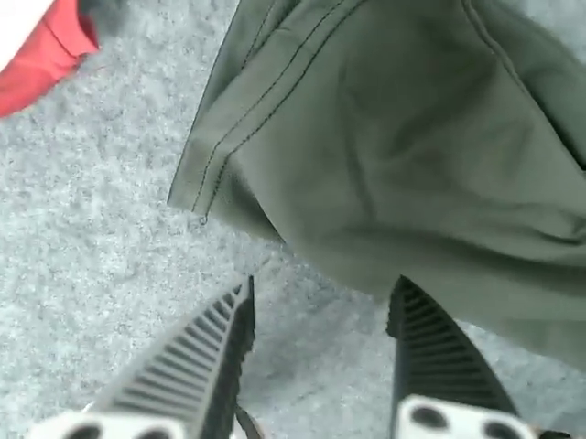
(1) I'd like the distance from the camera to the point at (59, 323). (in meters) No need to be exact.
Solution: around 0.24m
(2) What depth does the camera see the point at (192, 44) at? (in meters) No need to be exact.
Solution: around 0.17m
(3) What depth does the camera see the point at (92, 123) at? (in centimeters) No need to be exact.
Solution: around 18cm
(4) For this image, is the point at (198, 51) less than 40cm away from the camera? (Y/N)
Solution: Y
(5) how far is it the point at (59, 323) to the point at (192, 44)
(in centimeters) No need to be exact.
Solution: around 18cm
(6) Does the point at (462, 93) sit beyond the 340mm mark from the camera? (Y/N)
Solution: N
